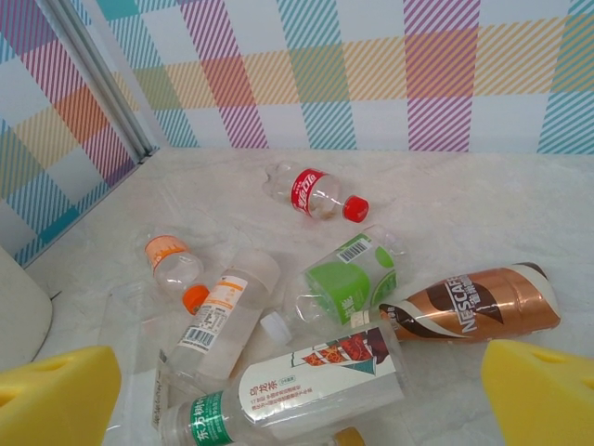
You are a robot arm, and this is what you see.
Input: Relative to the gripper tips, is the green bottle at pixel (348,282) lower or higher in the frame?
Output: In the frame, the green bottle at pixel (348,282) appears higher than the gripper tips.
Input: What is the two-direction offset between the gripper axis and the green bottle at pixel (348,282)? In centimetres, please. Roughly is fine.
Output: In the end effector's frame, pointing the fingers straight at the green bottle at pixel (348,282) calls for a shift of 5 centimetres to the right and 13 centimetres down.
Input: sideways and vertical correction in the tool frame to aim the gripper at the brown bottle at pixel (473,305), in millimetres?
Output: Move the gripper 144 millimetres to the right and 115 millimetres down.
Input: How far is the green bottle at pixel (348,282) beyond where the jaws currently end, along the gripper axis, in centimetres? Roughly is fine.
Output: About 22 centimetres.
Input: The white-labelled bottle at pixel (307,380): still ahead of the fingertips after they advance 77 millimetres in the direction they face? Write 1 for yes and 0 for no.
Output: 1
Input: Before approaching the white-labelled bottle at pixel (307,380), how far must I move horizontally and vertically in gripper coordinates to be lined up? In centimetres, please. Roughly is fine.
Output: Right by 1 centimetre and down by 15 centimetres.
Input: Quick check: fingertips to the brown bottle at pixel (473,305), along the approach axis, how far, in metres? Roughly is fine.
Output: About 0.17 metres.
